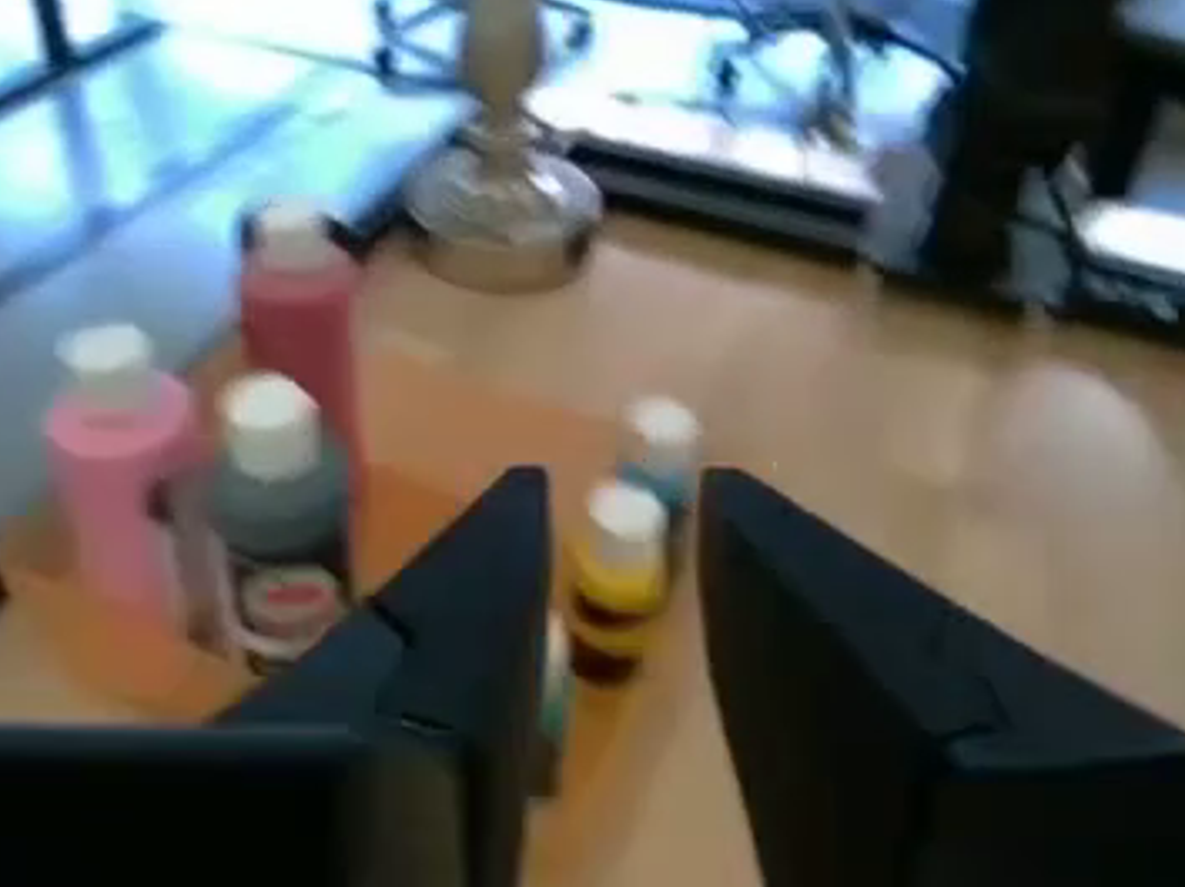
Operator: Which direction, right or left, must x grow across the image so that the yellow bottle at column 617, row 550 gets a smaller x than the white cap at column 266, row 410?
Robot: Left
Operator: Suppose the yellow bottle at column 617, row 550 got nudged directly toward the white cap at column 266, row 410. Would it move to the right or left in the image?
Robot: Left
